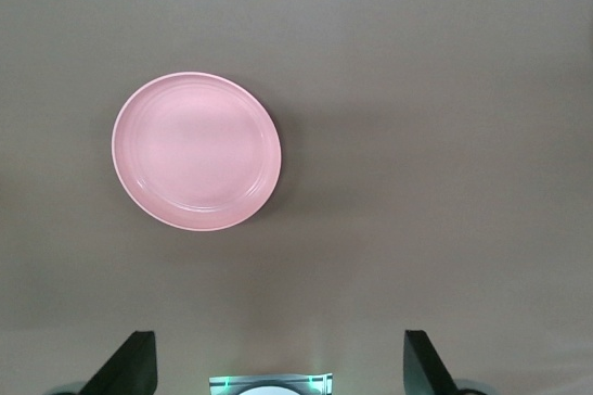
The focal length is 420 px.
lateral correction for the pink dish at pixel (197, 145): Left by 12.5 cm
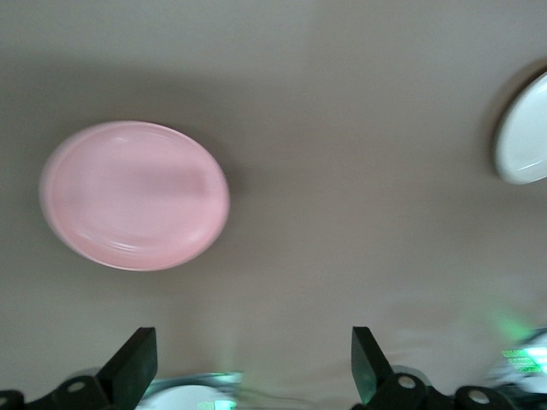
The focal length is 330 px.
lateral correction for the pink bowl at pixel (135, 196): Left by 16.2 cm
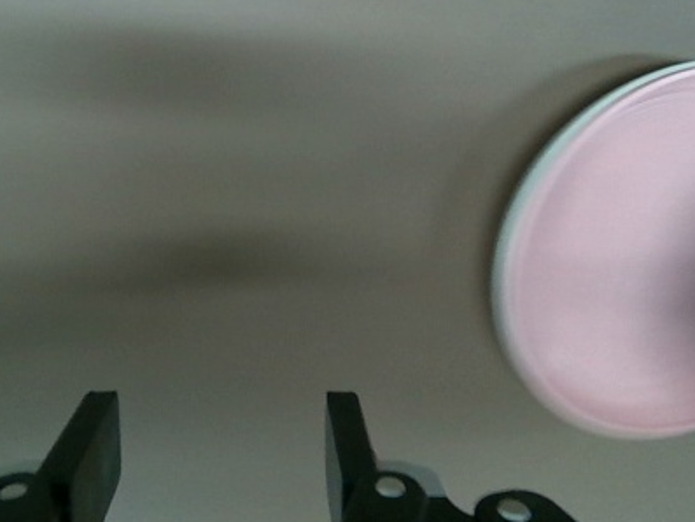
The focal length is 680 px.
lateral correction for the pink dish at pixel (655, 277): Right by 21.7 cm
